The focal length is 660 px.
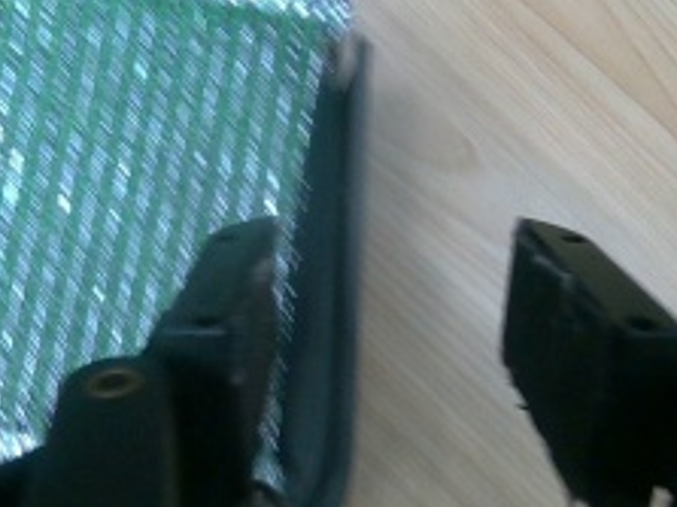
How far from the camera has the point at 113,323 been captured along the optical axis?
169mm

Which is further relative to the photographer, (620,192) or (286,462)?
(620,192)

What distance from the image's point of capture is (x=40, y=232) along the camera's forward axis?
0.168 metres

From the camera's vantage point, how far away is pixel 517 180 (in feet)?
0.640

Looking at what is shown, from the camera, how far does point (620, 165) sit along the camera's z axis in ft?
0.658

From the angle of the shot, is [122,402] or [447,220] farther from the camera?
[447,220]

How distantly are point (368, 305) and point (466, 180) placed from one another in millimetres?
46

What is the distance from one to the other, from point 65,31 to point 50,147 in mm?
31

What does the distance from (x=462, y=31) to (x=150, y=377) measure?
0.522 feet

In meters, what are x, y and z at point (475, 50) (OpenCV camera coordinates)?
(0.040, -0.060, 0.196)

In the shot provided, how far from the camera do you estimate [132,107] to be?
0.564 ft

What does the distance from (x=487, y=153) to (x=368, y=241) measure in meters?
0.044

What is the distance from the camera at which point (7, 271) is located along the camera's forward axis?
6.52 inches

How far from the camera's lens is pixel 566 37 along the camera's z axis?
0.201m

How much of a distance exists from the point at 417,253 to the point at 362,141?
36mm

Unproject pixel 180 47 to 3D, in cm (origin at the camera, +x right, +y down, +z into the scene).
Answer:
(-4.2, -5.5, 17.3)

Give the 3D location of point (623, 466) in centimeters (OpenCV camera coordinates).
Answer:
(3.3, 2.5, 7.7)

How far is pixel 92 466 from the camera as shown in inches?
2.28

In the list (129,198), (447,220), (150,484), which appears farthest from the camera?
(447,220)

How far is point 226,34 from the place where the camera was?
0.572 ft

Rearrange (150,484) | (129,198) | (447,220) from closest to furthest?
(150,484), (129,198), (447,220)

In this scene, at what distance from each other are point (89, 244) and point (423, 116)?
9.9 cm

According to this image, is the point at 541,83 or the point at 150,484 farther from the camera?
the point at 541,83
